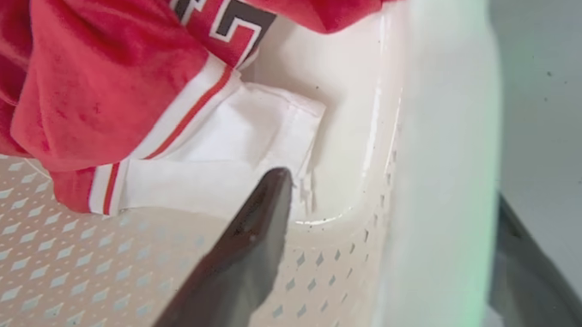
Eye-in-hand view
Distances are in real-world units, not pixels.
Please compute the straight-line distance between point (360,127) and point (566,151).
=> about 10.8 cm
Check the photo: how much farther is point (196,218) than point (533,179)?
=> about 7.0 cm
For this image, determine the depth of point (41,268).
=> about 25.5 cm
If I drew a straight line from point (33,219) to point (555,108), how long would it be?
=> about 30.0 cm
